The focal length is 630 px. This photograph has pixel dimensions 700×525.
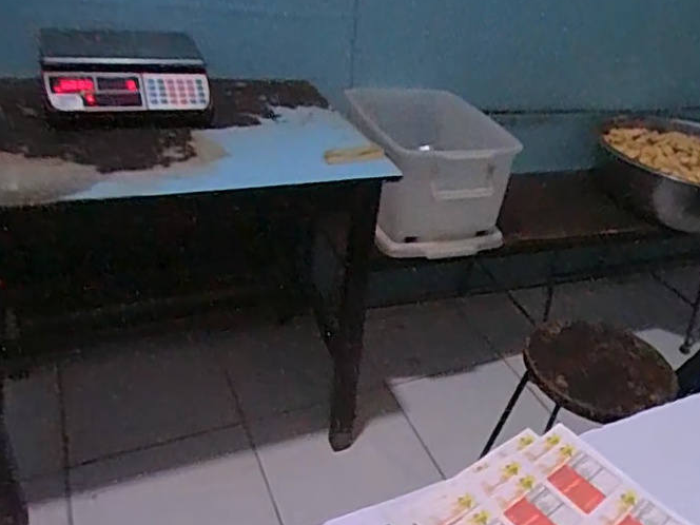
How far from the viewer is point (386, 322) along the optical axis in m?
1.910

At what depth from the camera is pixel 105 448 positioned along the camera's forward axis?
153.7cm

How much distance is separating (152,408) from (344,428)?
0.474 m

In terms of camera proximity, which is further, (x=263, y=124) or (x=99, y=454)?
(x=99, y=454)

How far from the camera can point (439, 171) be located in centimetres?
141.3

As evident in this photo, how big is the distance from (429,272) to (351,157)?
17.14 inches

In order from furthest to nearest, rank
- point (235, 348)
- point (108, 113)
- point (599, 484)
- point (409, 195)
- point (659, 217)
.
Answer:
point (659, 217) → point (235, 348) → point (409, 195) → point (108, 113) → point (599, 484)

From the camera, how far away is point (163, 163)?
1.181 meters

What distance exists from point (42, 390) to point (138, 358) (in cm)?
20.7

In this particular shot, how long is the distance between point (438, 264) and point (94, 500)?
3.146 feet

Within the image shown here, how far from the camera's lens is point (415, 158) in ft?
4.539

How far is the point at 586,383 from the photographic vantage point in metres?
1.124

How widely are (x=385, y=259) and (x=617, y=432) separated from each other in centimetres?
87.3

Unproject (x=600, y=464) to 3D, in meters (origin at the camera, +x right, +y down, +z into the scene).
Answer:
(0.257, 0.207, 0.620)

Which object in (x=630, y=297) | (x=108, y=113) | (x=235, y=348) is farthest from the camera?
(x=630, y=297)

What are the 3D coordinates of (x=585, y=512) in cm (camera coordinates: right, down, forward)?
(22.5, 23.8, 57.8)

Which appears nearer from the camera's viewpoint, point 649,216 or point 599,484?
point 599,484

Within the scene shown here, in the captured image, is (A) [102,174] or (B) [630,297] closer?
(A) [102,174]

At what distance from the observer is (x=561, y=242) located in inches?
73.97

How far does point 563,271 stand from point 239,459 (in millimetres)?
1135

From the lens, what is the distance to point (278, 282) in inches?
59.44

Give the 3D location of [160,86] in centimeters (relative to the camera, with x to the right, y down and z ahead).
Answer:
(-36.7, -34.5, 127.8)

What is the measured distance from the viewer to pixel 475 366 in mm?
1952
